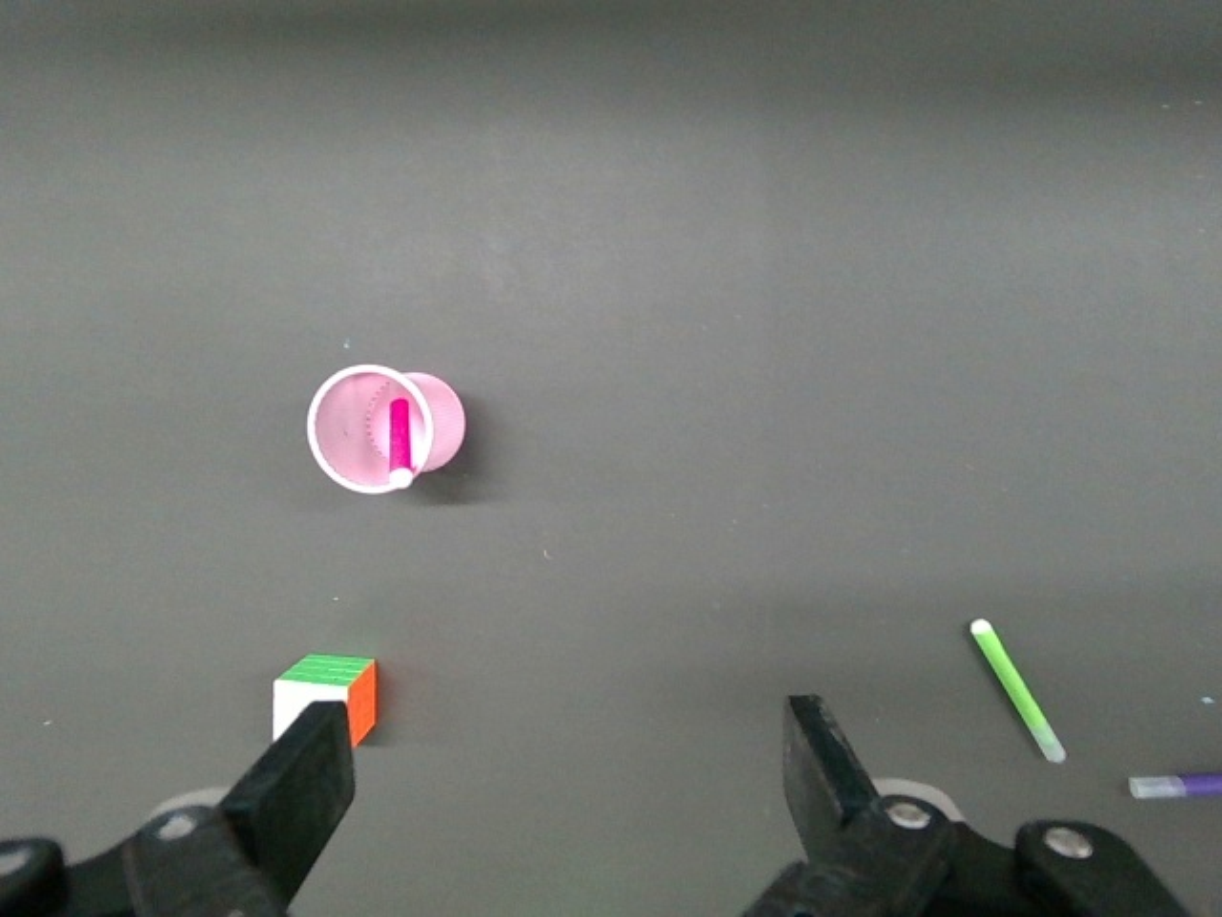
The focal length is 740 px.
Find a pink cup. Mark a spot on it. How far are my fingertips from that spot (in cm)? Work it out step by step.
Where the fingertips would meet: at (570, 746), depth ≈ 16.4 cm
Pink cup: at (350, 409), depth ≈ 56.7 cm
Ahead = object depth - fingertip depth = 56.7 - 16.4 = 40.3 cm
Right of the fingertips ≈ -19.4 cm
Down from the fingertips ≈ -10.6 cm
Straight-line distance = √(ahead² + right² + down²) = √(40.3² + (-19.4)² + (-10.6)²) = 46.0 cm
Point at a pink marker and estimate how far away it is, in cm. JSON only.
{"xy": [405, 457], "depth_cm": 52.5}
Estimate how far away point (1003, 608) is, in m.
0.594
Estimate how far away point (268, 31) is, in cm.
58.5
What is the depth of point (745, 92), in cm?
56.5
